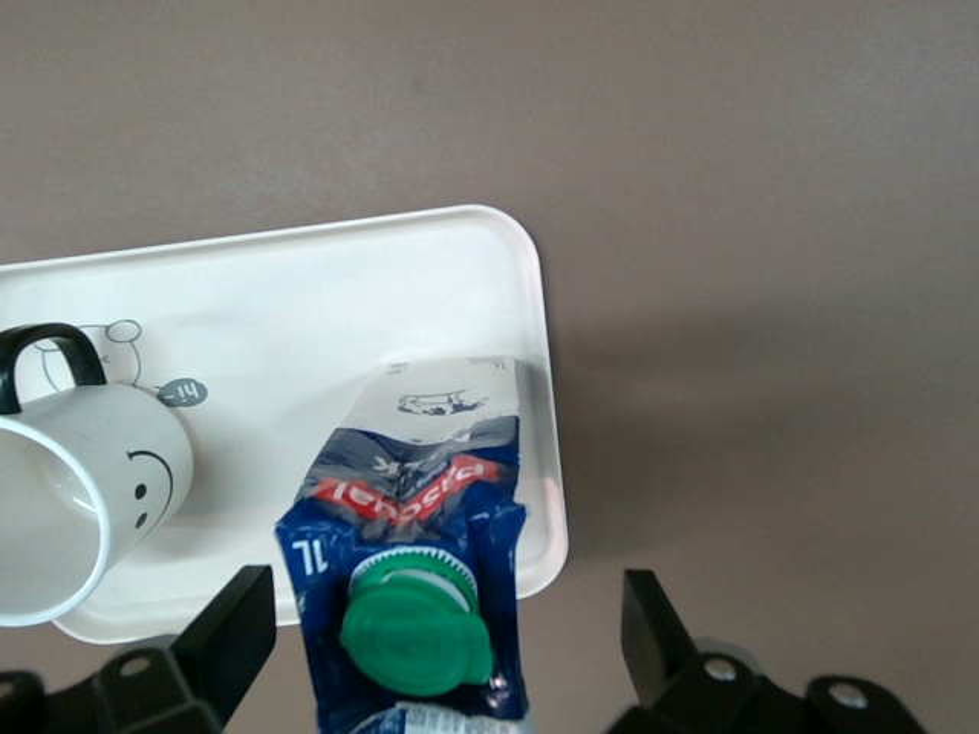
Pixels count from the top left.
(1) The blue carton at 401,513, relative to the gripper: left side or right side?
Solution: For the blue carton at 401,513, it's left.
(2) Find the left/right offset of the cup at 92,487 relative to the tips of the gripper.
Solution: 6.0 inches to the left, approximately.
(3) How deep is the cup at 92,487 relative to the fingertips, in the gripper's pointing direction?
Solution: It's 3.1 inches.
